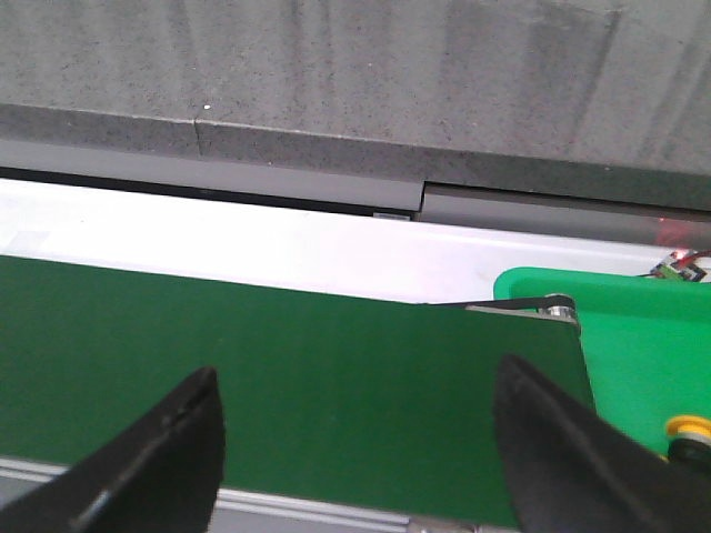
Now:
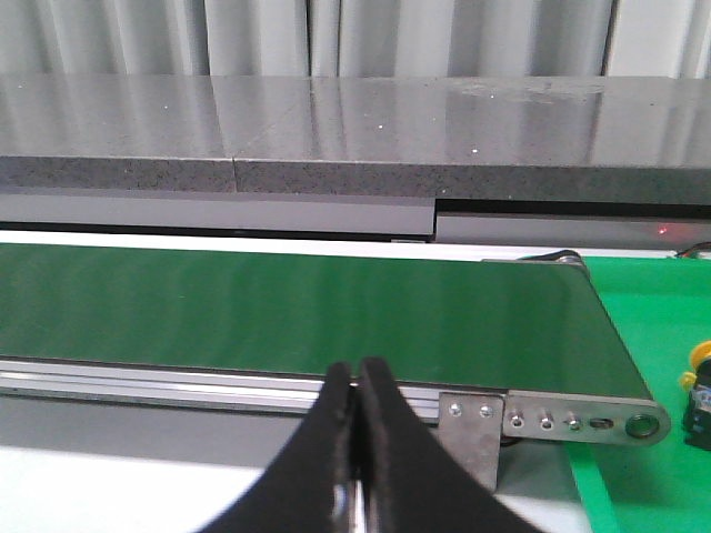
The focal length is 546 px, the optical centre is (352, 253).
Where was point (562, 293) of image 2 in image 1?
[550, 368]
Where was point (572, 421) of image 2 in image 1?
out of view
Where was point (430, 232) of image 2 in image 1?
[416, 208]
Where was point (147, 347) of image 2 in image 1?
[95, 442]
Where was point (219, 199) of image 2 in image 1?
[181, 159]
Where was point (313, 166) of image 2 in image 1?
[289, 136]
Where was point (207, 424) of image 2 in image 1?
hidden
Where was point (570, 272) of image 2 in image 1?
[561, 332]
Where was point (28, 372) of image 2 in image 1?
out of view
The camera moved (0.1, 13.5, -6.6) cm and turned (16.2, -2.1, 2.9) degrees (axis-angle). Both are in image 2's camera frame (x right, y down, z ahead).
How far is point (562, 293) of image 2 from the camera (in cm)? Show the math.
Same point in image 1: (550, 368)
Lens distortion: small
With the camera's turn undone = (550, 368) rotated by (-16.2, 2.1, -2.9) degrees = (606, 535)
Shift in y = 535 - 293 = 242 px
Pixels from centre = 535 - 253 = 282 px
Depth = (focal length * move down - pixels from centre * move ahead) / shift = (546 * 13.5 - 282 * (-6.6)) / 242 = (7371 - (-1861.2)) / 242 = 9232.2 / 242 = 38.1 cm
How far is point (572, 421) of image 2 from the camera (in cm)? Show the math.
Same point in image 1: out of view, so can't triangulate
Estimated depth ≈ 28.5 cm
